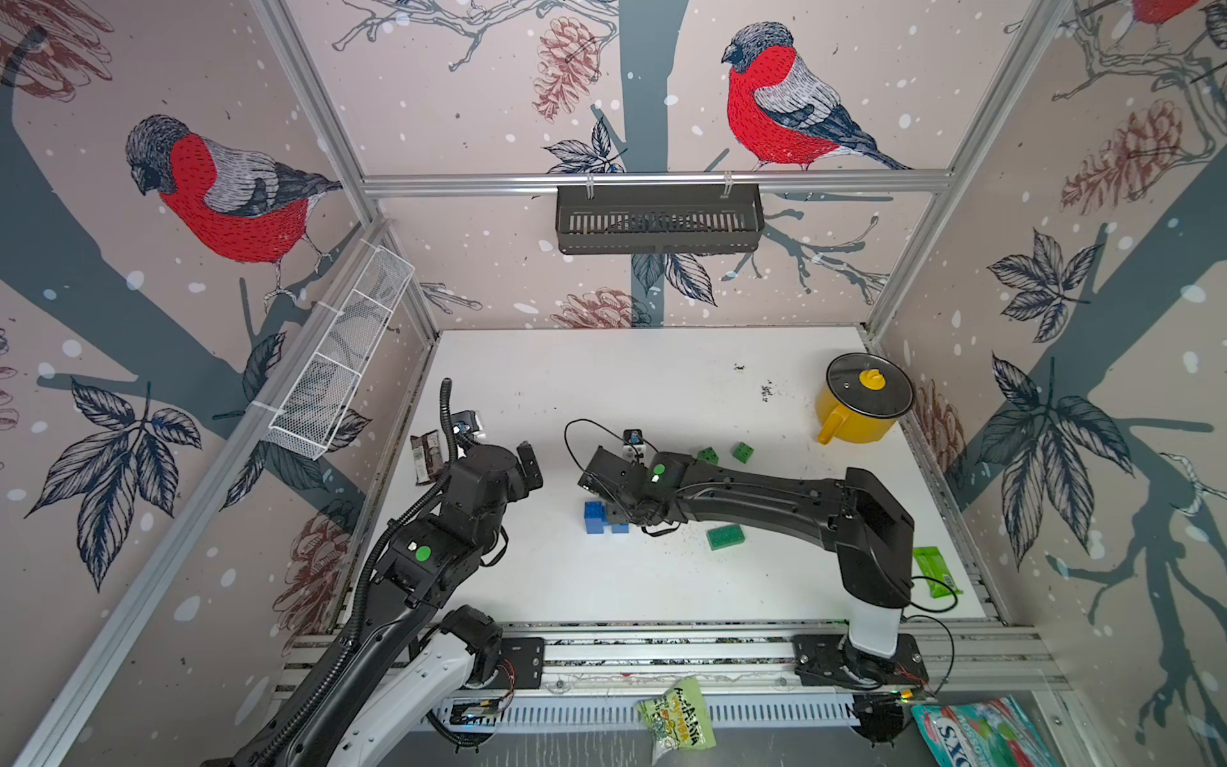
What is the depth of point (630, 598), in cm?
82.5
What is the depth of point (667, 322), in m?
1.258
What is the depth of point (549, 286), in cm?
118.1
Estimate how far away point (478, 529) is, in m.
0.520
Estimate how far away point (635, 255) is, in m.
1.113
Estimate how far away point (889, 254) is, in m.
1.096
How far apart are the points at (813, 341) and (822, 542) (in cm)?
85.1
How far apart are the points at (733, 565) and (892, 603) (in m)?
0.411
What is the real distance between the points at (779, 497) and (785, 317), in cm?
83.9
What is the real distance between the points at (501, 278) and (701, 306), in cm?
51.9
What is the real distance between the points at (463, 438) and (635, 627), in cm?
47.5
